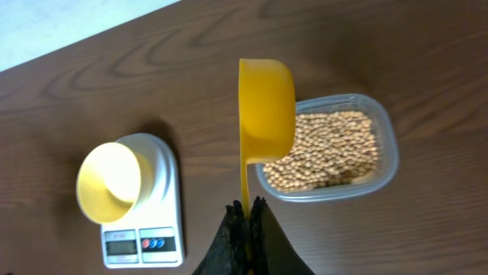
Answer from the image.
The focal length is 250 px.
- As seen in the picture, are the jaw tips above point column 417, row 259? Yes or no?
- Yes.
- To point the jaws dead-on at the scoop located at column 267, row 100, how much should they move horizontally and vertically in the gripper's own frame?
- Aiming the tool tip at the scoop located at column 267, row 100 without moving forward requires 1.1 centimeters to the right and 4.1 centimeters up.
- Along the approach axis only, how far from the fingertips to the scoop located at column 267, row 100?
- Along the tool axis, the scoop located at column 267, row 100 sits beyond the tool tip by 3.2 centimeters.
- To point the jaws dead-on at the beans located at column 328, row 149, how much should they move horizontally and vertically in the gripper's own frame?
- The alignment correction needed for the beans located at column 328, row 149 in the end effector's frame is 10.9 centimeters to the right and 7.5 centimeters down.
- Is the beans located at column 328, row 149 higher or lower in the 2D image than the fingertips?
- In the 2D image, the beans located at column 328, row 149 appears higher than the fingertips.
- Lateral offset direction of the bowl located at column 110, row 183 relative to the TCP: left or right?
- In the photo, the bowl located at column 110, row 183 is found to the left of the gripper.
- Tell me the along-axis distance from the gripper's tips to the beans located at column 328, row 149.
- The axial distance from the jaws to the beans located at column 328, row 149 is 20.9 centimeters.
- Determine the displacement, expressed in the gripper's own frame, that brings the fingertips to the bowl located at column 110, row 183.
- Measured from the fingertips in gripper coordinates, the bowl located at column 110, row 183 lies 21.8 centimeters to the left, 16.9 centimeters down and 26.4 centimeters forward.
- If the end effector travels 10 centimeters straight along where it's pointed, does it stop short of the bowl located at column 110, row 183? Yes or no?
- yes
